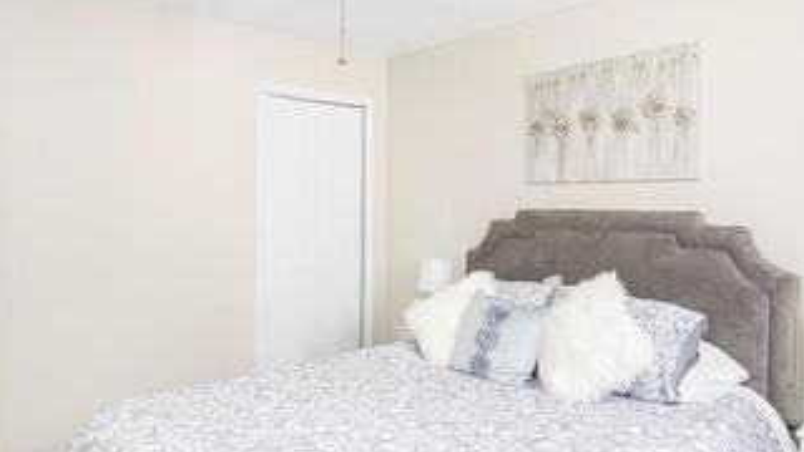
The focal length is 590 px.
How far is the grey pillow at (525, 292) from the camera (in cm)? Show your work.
Edges: (495, 292), (562, 288)
True size ≈ 30.6 cm
Size in the image = sqrt((562 - 495)^2 + (292 - 288)^2) = 67 px
Distance = focal length * true size / size in the image = 590 * 30.6 / 67 = 269.5 cm
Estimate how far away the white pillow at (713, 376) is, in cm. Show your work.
Edges: (712, 344), (682, 403)
True size ≈ 24.6 cm
Size in the image = sqrt((712 - 682)^2 + (403 - 344)^2) = 66 px
Distance = focal length * true size / size in the image = 590 * 24.6 / 66 = 219.9 cm
